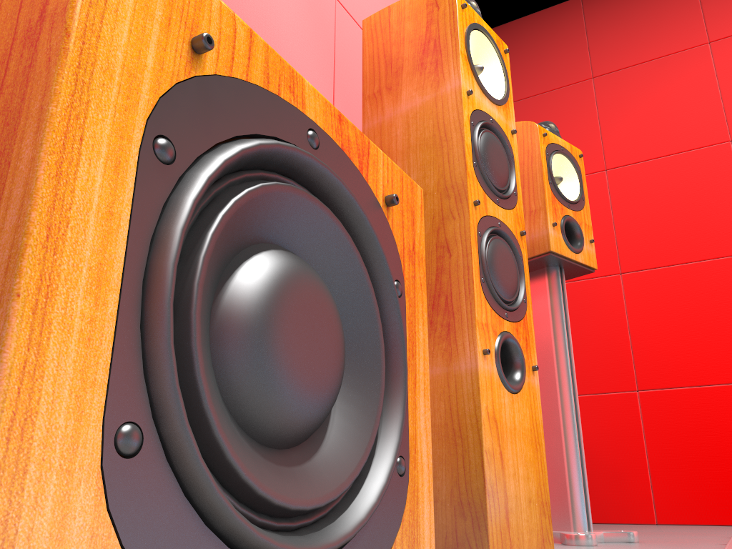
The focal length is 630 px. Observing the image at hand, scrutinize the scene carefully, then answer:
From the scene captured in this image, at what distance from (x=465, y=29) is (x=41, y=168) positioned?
3.48 feet

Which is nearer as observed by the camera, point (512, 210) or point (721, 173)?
point (512, 210)

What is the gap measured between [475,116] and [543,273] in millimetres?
597

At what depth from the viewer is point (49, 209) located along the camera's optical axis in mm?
245

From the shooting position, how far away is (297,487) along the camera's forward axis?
354 millimetres

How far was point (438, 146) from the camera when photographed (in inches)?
43.6

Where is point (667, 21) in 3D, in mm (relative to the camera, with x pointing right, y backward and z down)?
(1398, -2941, -1172)

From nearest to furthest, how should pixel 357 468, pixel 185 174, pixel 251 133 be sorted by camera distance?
pixel 185 174 → pixel 251 133 → pixel 357 468

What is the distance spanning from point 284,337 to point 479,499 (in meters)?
0.63

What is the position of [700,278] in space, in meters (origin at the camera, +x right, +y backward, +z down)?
(1.35, -2.55, 0.02)

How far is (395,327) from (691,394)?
92.9 inches

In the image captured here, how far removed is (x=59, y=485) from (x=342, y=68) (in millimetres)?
1761

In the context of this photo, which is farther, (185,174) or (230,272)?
(230,272)

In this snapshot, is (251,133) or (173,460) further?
(251,133)

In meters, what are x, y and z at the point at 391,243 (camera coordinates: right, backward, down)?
(0.02, -0.51, -0.02)

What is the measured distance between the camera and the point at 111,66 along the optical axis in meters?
0.28

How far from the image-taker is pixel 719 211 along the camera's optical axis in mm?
2587

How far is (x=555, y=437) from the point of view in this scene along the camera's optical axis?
146 cm

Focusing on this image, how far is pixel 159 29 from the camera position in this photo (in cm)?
32

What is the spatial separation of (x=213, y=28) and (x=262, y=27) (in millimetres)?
1261

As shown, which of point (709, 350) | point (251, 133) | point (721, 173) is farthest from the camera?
point (721, 173)

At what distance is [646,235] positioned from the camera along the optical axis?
2705 mm

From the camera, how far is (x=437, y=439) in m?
0.96
